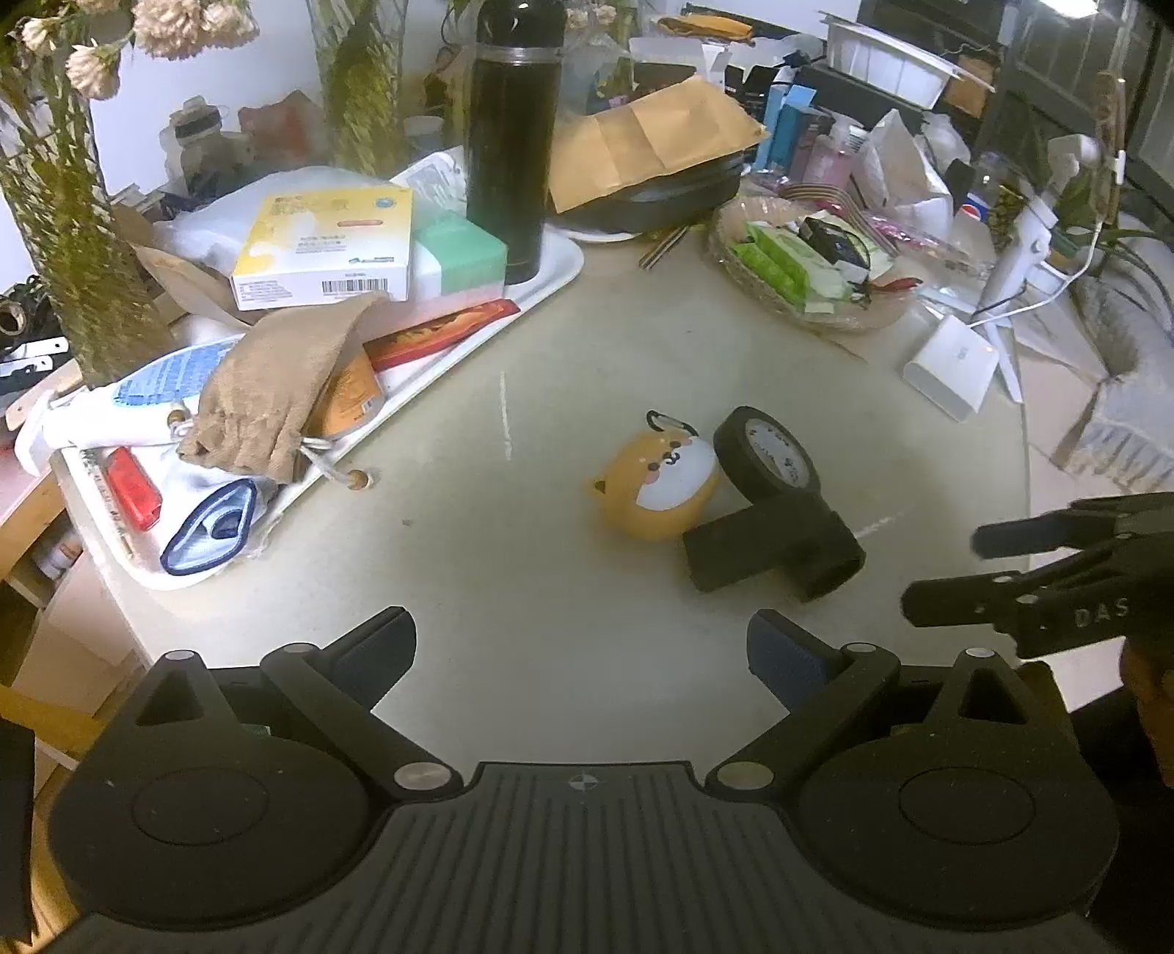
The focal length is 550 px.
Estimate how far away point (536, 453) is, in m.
0.332
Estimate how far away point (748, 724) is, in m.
0.244
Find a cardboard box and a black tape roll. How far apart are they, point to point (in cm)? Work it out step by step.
Cardboard box: at (323, 246), depth ≈ 28.1 cm
Black tape roll: at (764, 461), depth ≈ 30.0 cm
Gap in the image plane ≈ 29.2 cm
Depth gap = 30.0 - 28.1 = 1.9 cm
Distance = √(gap in the image plane² + depth gap²) = √(29.2² + 1.9²) = 29.3 cm
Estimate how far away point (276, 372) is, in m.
0.248
